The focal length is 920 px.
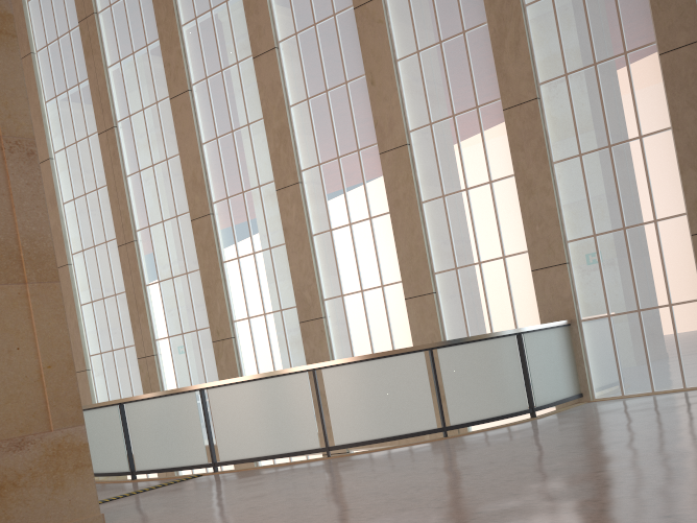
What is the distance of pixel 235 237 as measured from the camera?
2547 cm

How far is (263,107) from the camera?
24609mm

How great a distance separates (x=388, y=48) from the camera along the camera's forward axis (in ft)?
73.2

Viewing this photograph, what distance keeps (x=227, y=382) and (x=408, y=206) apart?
690cm

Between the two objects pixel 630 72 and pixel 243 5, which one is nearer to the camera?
pixel 630 72

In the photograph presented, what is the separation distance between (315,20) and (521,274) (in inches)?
329

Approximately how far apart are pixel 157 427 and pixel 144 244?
1037 cm

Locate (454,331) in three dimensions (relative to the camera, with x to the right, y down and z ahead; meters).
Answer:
(2.44, 1.62, 21.50)

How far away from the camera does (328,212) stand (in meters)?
23.6

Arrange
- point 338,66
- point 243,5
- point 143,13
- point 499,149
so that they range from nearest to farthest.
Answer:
point 499,149 < point 338,66 < point 243,5 < point 143,13

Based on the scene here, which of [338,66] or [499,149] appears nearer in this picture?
[499,149]

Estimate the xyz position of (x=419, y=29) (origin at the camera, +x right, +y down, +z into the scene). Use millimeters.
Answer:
(1594, -5222, 21988)

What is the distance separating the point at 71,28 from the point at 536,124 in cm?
1626

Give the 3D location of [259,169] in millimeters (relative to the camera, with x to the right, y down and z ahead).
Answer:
(-2388, -2424, 24941)

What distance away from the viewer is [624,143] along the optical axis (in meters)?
19.2

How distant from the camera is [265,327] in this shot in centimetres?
2491

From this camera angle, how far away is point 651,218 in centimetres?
1890

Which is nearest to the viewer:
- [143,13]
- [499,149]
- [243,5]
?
[499,149]

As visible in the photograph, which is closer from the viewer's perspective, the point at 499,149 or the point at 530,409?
the point at 530,409

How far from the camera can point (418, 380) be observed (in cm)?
1695

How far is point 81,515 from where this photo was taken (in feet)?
40.5

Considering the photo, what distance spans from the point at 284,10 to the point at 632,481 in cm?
1788

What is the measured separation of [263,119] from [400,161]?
4437 mm
